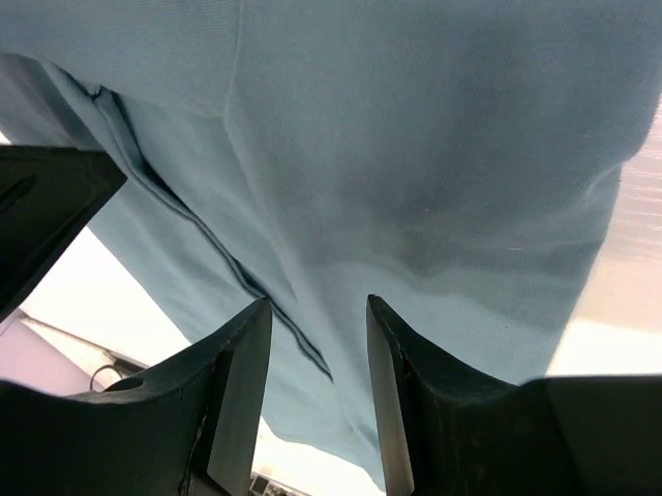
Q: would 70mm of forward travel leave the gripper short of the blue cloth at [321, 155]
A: no
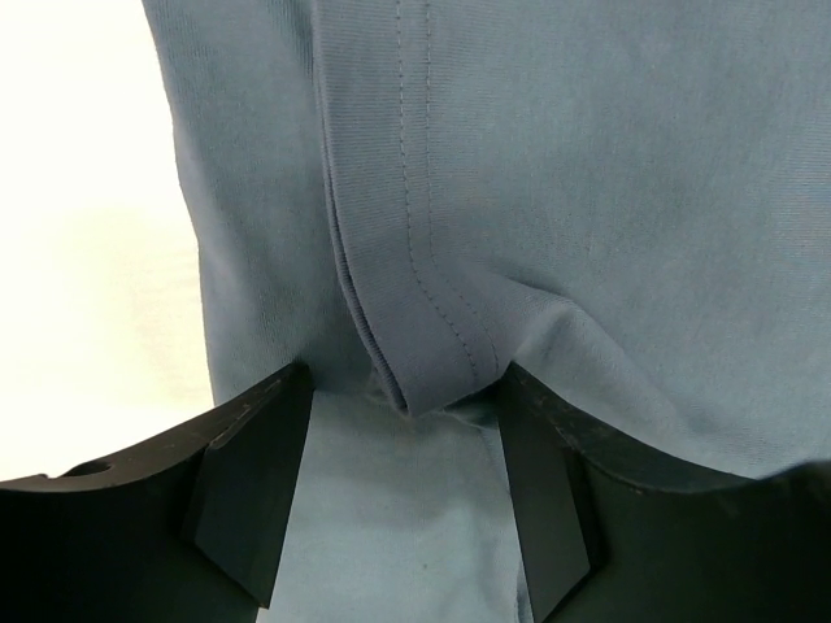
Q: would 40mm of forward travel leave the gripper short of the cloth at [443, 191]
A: no
